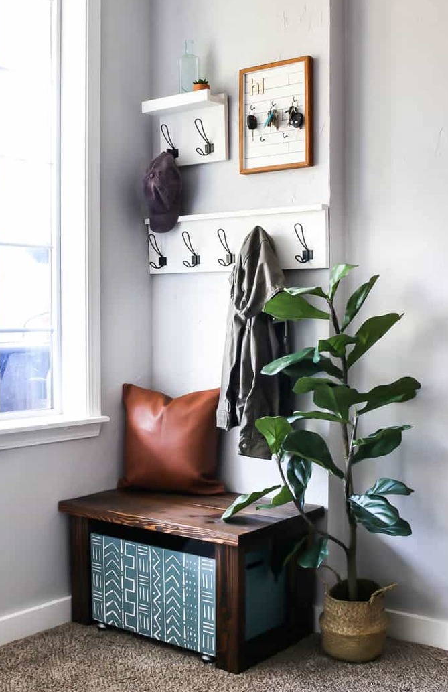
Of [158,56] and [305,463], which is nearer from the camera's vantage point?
[305,463]

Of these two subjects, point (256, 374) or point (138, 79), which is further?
point (138, 79)

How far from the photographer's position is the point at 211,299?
3227mm

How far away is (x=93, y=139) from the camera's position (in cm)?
315

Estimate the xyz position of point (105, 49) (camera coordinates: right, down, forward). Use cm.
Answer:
(-48, -121, 323)

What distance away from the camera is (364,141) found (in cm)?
291

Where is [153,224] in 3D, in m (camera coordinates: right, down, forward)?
(-0.29, -0.50, 3.28)

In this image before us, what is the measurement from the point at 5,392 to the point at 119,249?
0.75 meters

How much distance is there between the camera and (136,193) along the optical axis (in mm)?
3385

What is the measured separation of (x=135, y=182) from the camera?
3.38 m

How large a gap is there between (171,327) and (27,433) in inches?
31.1

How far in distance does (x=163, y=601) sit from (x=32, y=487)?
0.64 metres

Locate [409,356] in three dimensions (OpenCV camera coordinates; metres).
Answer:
(0.66, 0.04, 2.82)

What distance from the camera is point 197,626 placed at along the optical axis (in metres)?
2.69

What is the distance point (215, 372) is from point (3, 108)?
1.31 metres

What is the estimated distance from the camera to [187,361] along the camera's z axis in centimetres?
332

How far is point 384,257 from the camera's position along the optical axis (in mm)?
2872

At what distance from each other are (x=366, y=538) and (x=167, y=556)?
75cm

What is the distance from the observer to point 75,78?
3.15m

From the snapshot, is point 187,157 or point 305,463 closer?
point 305,463

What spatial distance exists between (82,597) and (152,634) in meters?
0.36
